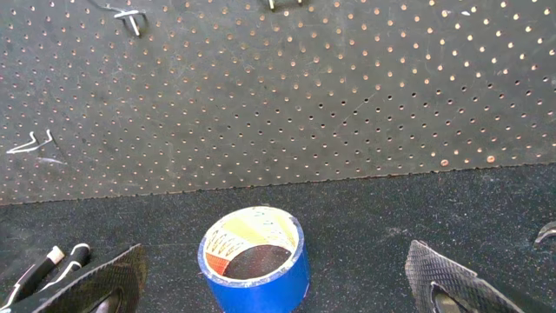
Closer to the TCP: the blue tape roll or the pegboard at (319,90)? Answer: The blue tape roll.
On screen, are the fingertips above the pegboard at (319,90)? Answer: No.
